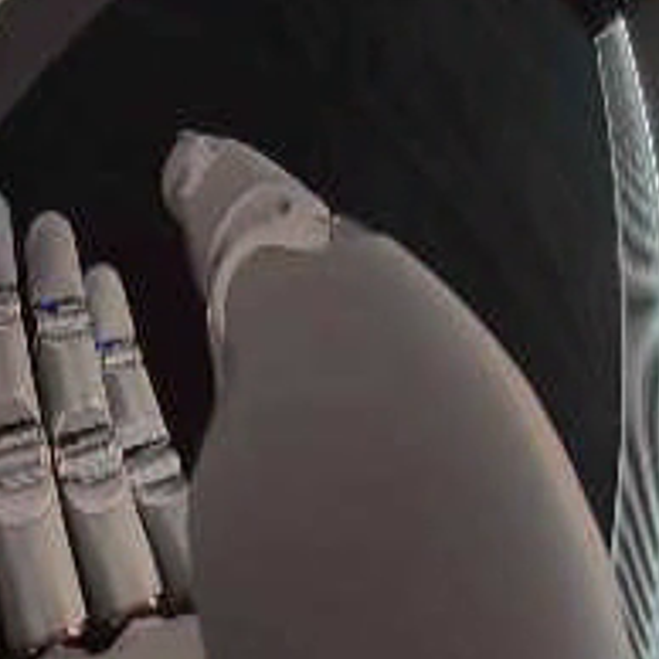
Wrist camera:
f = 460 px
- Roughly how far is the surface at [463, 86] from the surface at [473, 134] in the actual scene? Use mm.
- 131 mm
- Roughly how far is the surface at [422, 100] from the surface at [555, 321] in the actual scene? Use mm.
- 618 mm
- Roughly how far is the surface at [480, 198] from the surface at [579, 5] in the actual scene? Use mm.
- 1755 mm
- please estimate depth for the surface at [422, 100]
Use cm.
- 113.3 cm
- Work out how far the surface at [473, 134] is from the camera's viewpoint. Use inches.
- 48.0 in
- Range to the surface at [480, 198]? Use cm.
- 117.0 cm
